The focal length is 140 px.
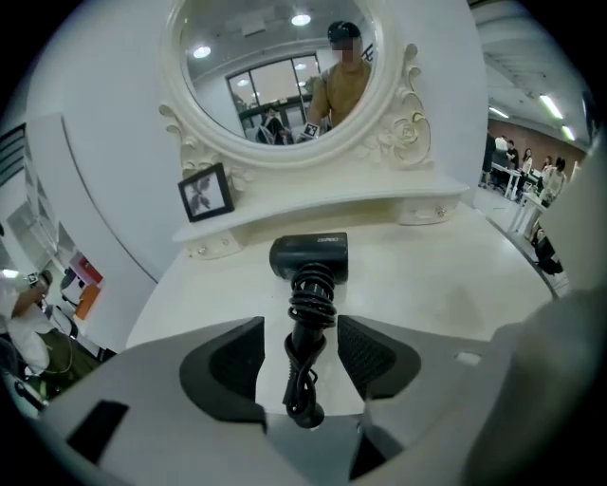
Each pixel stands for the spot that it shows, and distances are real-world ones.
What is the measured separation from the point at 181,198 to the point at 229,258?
0.226 metres

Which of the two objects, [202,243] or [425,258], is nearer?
[425,258]

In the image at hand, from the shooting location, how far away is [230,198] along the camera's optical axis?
0.318 m

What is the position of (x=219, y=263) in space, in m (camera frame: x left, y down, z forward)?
(0.211, 0.049, 0.333)

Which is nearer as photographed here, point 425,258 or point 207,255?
point 425,258

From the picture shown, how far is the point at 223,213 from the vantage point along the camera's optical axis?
328 millimetres

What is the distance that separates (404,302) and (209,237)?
0.420 meters

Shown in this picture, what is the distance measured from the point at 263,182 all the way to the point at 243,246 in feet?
0.558

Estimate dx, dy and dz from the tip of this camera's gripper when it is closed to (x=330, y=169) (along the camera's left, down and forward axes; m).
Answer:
(-0.060, -0.235, 0.211)

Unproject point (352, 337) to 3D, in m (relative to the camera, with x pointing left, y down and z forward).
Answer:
(-0.028, 0.054, 0.071)

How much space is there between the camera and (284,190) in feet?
1.151

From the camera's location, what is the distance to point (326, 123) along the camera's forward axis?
0.288 metres

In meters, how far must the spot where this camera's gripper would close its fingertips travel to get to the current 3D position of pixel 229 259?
0.293

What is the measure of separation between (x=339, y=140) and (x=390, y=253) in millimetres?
270

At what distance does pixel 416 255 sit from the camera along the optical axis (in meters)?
0.224

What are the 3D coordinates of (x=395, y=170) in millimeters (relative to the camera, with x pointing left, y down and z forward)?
(-236, -187, 301)

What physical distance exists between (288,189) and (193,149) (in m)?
0.271

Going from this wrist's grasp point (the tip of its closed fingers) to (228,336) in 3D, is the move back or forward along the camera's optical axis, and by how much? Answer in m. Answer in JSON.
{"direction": "back", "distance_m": 0.052}

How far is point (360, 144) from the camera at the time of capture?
0.277m

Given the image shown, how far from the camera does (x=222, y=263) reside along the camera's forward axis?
33.0cm

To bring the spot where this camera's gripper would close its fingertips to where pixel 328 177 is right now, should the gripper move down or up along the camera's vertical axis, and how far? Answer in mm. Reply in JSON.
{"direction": "up", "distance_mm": 221}

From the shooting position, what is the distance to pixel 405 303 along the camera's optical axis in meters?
0.175

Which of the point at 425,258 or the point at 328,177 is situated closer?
the point at 425,258

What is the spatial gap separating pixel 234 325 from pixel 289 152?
0.362m

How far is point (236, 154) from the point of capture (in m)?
0.316
